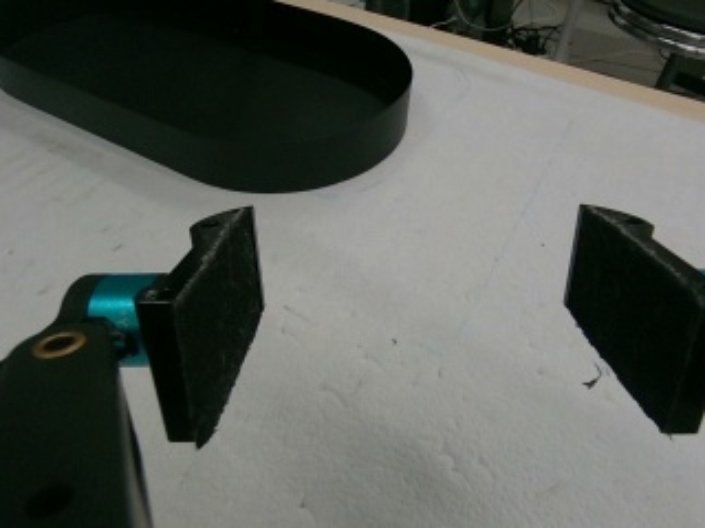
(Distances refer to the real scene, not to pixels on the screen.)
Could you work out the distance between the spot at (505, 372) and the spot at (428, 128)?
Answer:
Approx. 6.5 inches
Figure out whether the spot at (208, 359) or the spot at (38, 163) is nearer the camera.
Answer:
The spot at (208, 359)
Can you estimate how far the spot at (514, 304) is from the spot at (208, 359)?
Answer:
Approx. 5.7 inches
